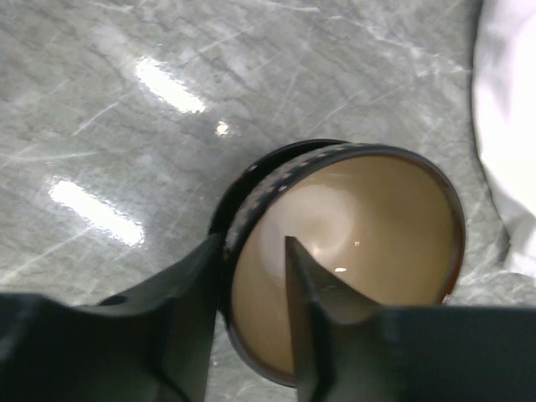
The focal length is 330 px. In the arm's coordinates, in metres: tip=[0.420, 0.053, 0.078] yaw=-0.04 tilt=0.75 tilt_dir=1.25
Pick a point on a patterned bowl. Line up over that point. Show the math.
Patterned bowl: at (374, 211)
Going straight down, the gripper lands at: (233, 214)
Offset right in the picture ~ 0.068 m
Offset up in the picture ~ 0.009 m
Picture right, in the arm's axes = (cos(yaw), sin(yaw)) = (cos(-0.04), sin(-0.04)) = (0.999, -0.040)
Picture up, in the arm's axes = (-sin(yaw), cos(yaw)) = (0.040, 0.999)
Move = offset right * picture right + offset up * picture up = 0.068 * (0.999, -0.040) + 0.009 * (0.040, 0.999) = (0.068, 0.006) m
Goal = tip + move = (0.420, 0.053) + (0.068, 0.006) = (0.488, 0.059) m
Length of the move = sqrt(0.068**2 + 0.006**2) = 0.068 m
Lined up before moving (within 0.02 m)? 0.068 >= 0.02, so no
